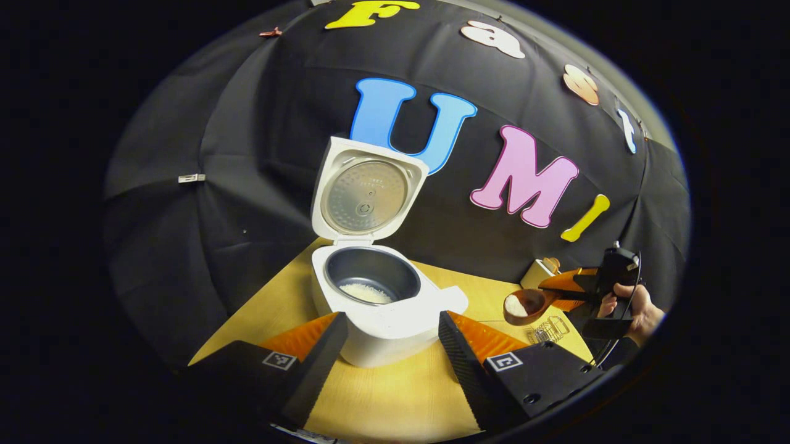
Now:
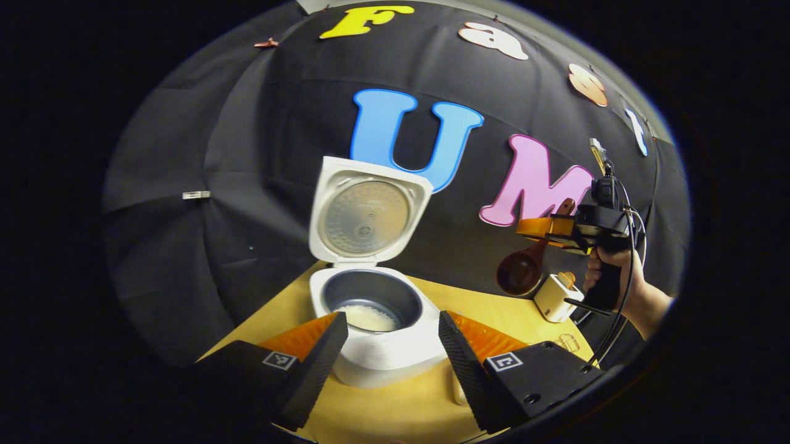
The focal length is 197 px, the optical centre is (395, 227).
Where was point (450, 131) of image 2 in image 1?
[446, 119]
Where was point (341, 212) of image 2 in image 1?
[343, 189]
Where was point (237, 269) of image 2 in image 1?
[231, 254]
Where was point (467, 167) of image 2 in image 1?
[460, 153]
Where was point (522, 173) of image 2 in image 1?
[511, 161]
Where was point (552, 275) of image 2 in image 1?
[537, 260]
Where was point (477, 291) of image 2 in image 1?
[466, 272]
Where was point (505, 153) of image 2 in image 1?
[496, 141]
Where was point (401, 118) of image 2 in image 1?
[400, 105]
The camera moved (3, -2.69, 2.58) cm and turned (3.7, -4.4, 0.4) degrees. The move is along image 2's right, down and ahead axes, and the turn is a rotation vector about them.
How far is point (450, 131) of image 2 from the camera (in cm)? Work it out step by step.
Match in image 1: (446, 119)
Lens distortion: too large to triangulate
Estimated depth ~ 42.9 cm
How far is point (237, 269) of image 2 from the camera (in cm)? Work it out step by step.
Match in image 1: (231, 254)
Lens distortion: too large to triangulate
Estimated depth ~ 54.7 cm
